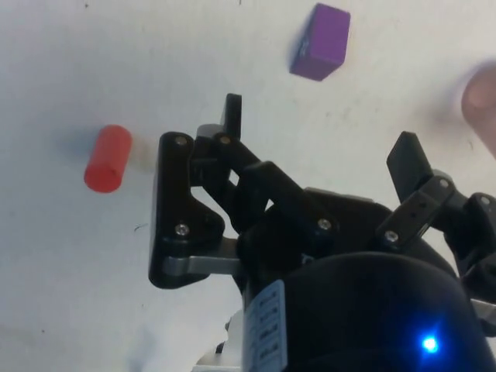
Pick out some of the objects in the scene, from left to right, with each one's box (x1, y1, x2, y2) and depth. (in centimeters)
1. red cylinder: [84, 125, 133, 193], 36.6 cm
2. purple block: [290, 4, 350, 81], 35.5 cm

